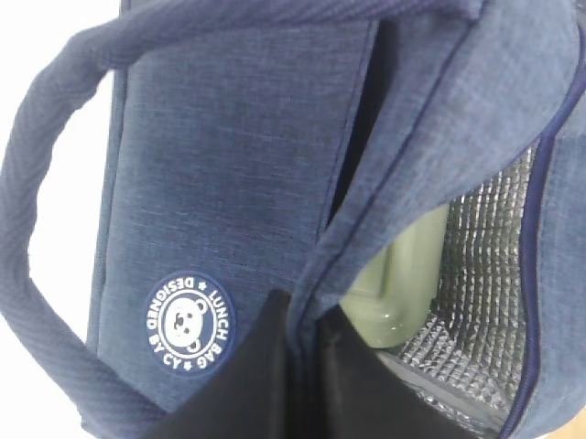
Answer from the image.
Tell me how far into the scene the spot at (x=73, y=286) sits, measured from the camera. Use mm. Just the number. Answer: 237
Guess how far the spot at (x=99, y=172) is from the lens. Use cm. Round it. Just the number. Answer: 25
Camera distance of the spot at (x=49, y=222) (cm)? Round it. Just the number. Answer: 23
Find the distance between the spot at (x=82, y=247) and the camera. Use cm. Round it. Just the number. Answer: 24
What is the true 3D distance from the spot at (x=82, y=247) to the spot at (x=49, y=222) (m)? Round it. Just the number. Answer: 0.02
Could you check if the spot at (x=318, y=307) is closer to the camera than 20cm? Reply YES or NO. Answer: YES
